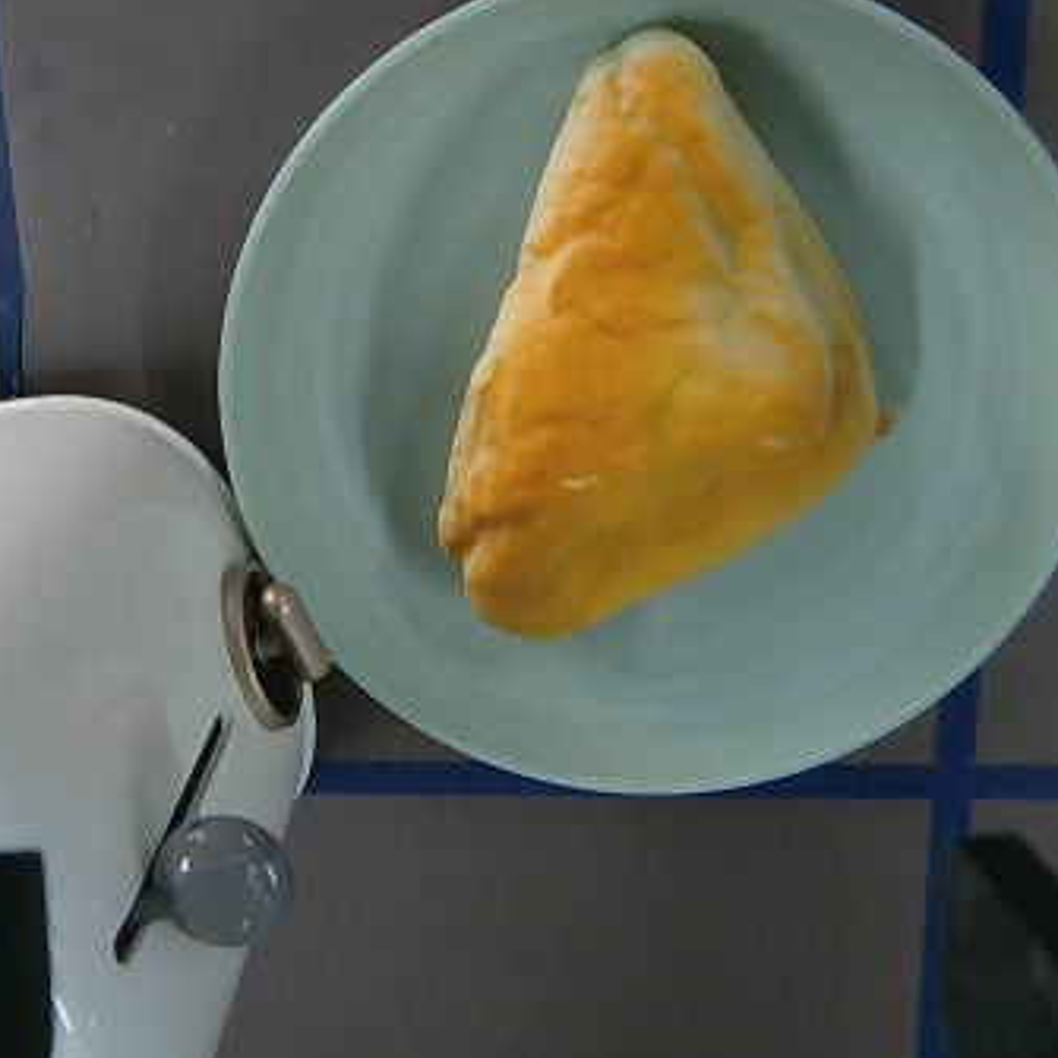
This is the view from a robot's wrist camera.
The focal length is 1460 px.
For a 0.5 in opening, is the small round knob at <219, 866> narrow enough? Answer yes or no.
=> No
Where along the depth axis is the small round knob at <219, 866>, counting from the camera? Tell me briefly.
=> In camera coordinates, the small round knob at <219, 866> has a depth of 24.9 cm.
